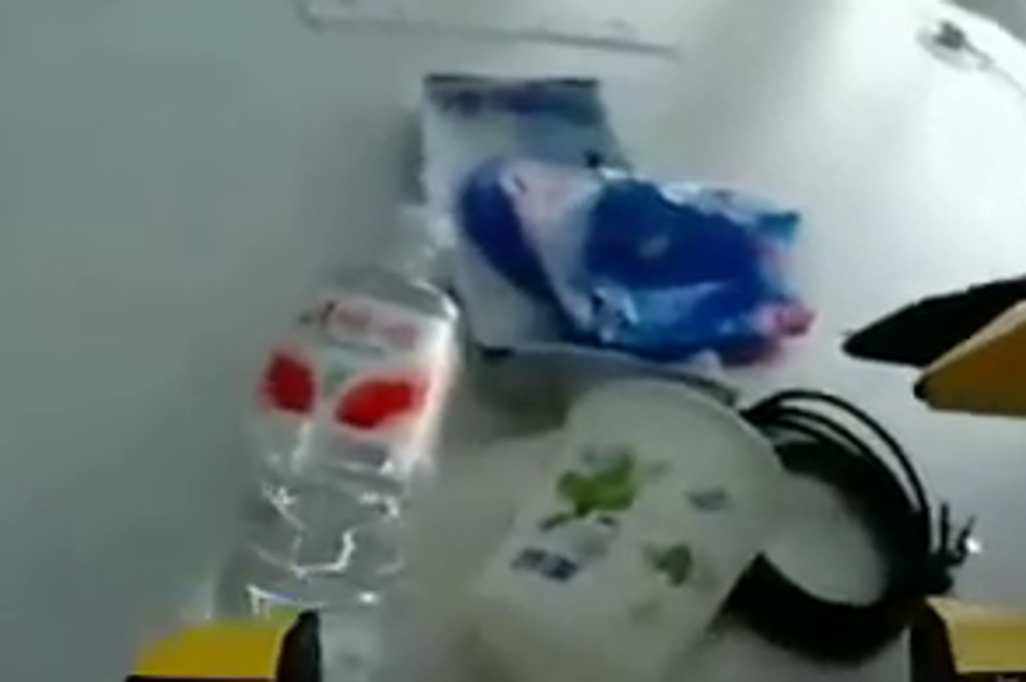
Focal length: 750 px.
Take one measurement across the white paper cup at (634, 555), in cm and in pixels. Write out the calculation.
Real span ≈ 5.6 cm
Opposite edges: (528, 497), (719, 602)
Apparent span = √((719 − 528)² + (602 − 497)²) = 218 px
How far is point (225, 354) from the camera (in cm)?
23.6
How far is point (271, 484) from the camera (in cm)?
15.9
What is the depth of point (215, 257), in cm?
26.5
